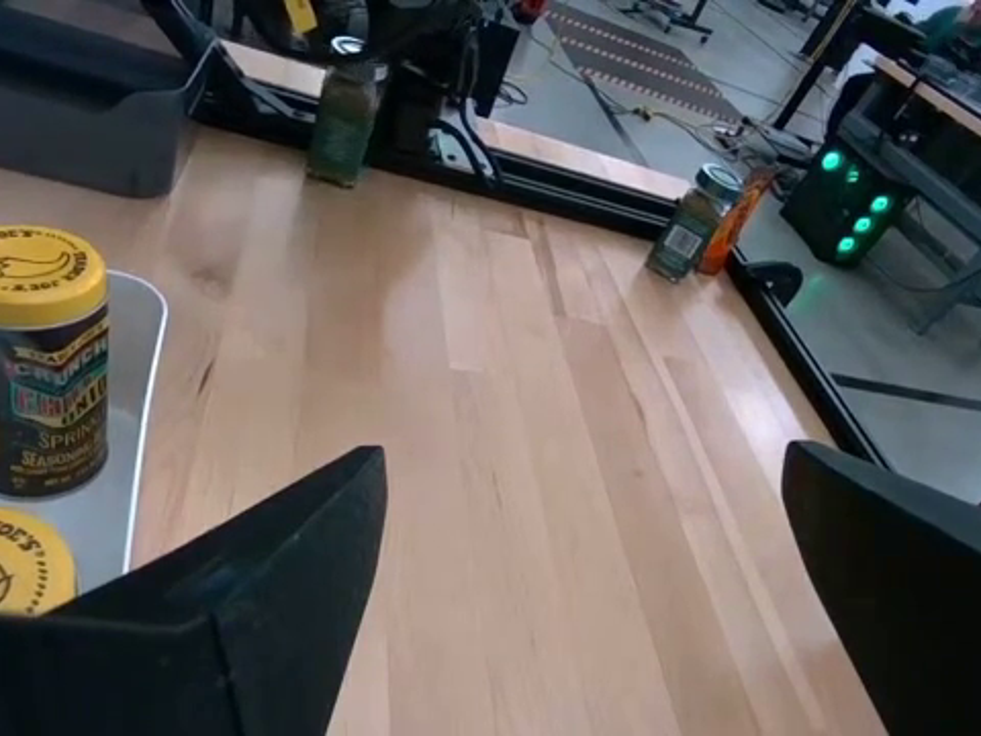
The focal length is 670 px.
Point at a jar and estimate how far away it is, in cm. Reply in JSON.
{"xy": [708, 201], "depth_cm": 61.5}
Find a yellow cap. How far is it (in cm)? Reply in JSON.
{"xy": [17, 272], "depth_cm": 22.7}
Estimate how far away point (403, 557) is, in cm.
33.1
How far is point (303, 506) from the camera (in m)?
0.082
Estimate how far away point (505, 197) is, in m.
0.642
